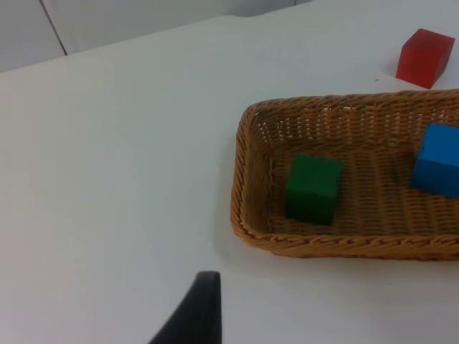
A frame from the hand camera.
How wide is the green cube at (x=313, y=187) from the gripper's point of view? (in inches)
Around 1.9 inches

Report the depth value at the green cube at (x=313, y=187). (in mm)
Around 419 millimeters

